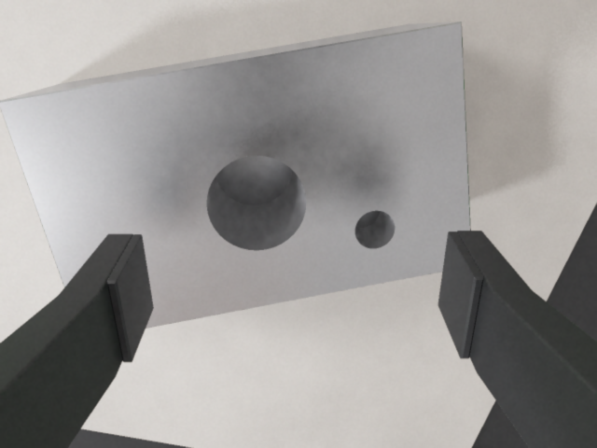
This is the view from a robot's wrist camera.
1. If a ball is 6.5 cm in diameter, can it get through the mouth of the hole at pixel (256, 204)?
no
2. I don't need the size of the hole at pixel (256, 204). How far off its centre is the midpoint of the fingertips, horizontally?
approx. 1.1 cm
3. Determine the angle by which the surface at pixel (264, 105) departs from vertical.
approx. 90 degrees
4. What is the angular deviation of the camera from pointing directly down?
approx. 21 degrees
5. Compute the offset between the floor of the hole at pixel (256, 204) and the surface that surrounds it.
approx. 5.1 cm
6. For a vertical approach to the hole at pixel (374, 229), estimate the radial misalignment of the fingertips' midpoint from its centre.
approx. 3.2 cm
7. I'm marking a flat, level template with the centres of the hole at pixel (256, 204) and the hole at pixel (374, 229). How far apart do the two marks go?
approx. 4.2 cm
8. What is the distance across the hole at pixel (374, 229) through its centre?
approx. 1.4 cm
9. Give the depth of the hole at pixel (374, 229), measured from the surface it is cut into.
approx. 2.1 cm
